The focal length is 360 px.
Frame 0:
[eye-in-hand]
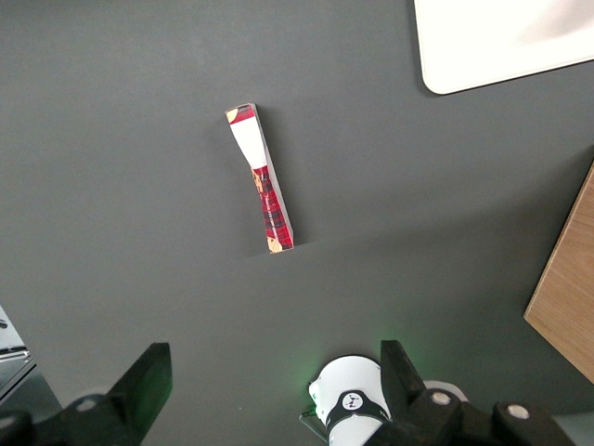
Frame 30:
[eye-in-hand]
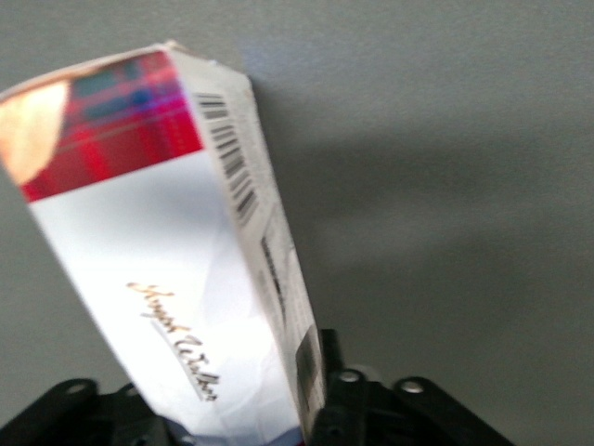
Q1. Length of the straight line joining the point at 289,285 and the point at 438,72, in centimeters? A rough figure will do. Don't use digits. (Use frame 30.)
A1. Ten centimetres

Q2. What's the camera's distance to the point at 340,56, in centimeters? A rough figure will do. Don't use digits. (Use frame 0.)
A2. Fifty-seven centimetres

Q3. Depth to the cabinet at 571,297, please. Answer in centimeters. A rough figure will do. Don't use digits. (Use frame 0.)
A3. Sixty centimetres

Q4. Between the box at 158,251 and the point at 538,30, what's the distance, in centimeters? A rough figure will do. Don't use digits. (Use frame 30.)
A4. Fifteen centimetres

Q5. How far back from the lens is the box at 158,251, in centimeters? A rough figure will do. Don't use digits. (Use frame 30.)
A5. Seven centimetres

